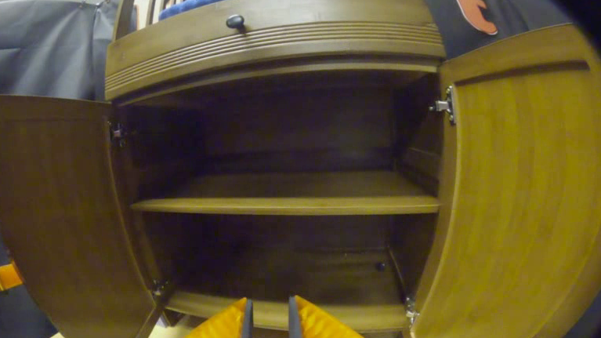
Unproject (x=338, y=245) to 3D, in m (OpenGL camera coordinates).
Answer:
(0.111, -0.240, -0.675)

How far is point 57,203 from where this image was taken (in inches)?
7.54

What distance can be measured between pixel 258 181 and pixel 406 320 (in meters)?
0.410

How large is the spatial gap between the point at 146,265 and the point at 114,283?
9.2 cm

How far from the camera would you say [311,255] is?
2.116ft

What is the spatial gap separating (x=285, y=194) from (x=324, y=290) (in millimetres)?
279

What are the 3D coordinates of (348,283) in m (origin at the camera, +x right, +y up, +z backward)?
(0.116, -0.287, -0.505)

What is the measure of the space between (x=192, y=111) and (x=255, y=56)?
341 mm

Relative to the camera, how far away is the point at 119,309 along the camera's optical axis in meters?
0.250

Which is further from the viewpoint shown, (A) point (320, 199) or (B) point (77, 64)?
(B) point (77, 64)

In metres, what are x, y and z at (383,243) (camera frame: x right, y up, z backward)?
(0.245, -0.233, -0.664)

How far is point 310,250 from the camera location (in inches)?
26.33

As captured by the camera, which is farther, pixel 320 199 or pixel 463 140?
pixel 320 199

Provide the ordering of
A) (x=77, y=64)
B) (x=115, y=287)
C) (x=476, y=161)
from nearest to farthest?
(x=476, y=161) < (x=115, y=287) < (x=77, y=64)

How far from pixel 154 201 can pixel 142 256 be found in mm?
116

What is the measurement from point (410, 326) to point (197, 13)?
0.651 m

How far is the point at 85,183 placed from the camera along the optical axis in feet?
0.807

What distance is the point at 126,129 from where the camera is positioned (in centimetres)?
33.7

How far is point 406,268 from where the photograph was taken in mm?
460

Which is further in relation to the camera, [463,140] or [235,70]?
[235,70]

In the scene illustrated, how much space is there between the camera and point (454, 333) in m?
0.193

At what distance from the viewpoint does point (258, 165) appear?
1.909 feet

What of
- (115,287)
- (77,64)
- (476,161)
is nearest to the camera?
(476,161)
